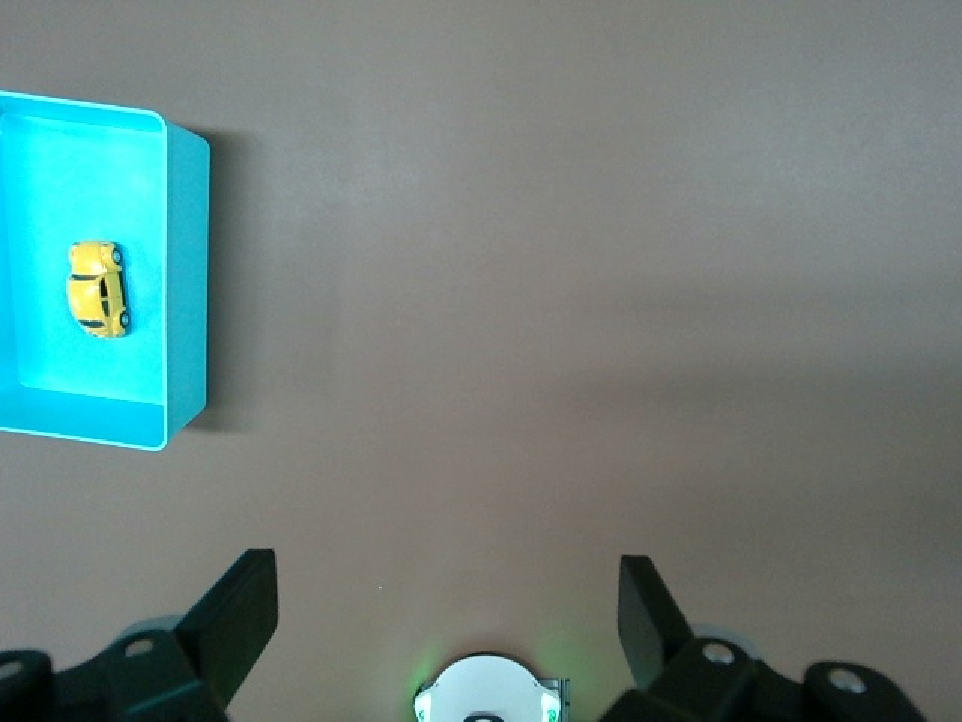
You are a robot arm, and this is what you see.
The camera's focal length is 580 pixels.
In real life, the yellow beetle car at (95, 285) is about 4 inches long.
